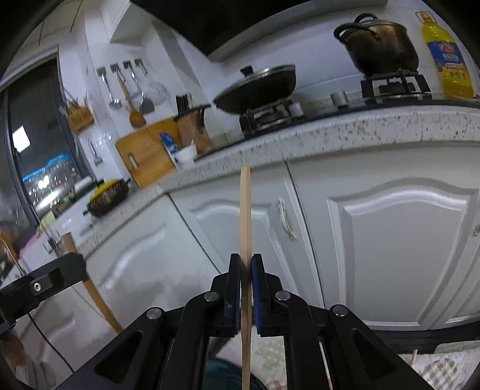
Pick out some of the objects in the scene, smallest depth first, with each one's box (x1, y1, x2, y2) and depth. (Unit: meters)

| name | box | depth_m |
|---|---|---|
| metal cooking pot | [213, 64, 296, 114] | 0.446 |
| gas stove | [239, 99, 304, 139] | 0.543 |
| metal ladle | [97, 68, 122, 110] | 0.642 |
| wooden spatula | [117, 72, 146, 128] | 0.748 |
| wooden cutting board | [116, 118, 181, 187] | 0.773 |
| white bowl | [174, 143, 197, 167] | 0.787 |
| wooden knife block | [178, 112, 212, 153] | 0.809 |

